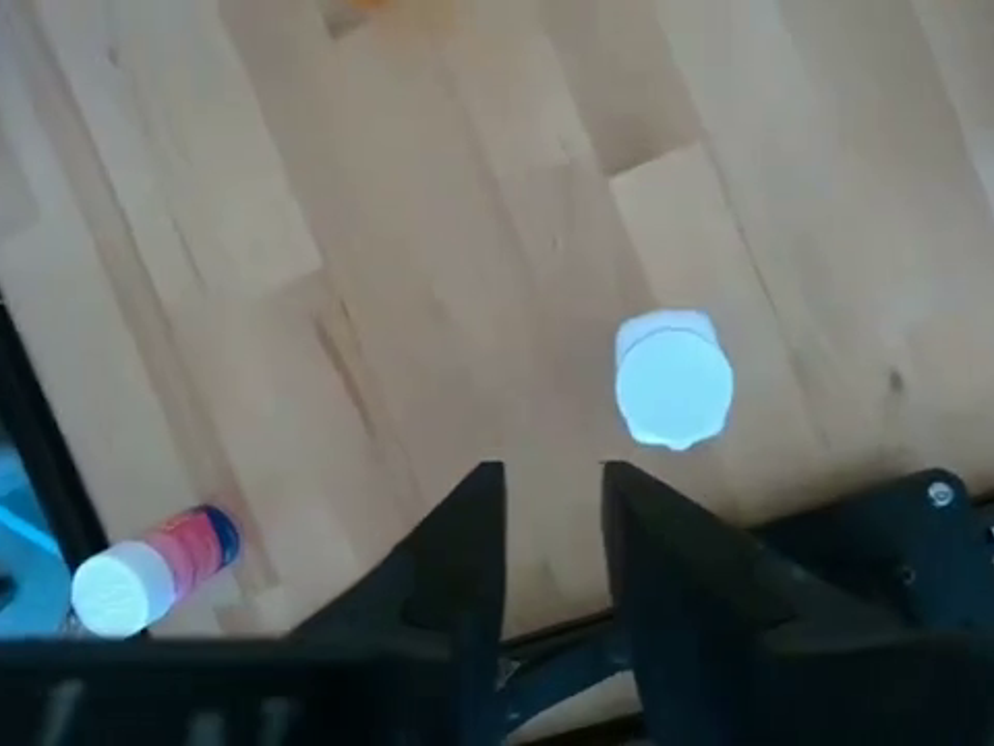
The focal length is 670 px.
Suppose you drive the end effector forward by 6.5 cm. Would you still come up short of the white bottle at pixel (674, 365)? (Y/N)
Y
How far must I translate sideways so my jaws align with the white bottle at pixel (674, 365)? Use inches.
right 1.8
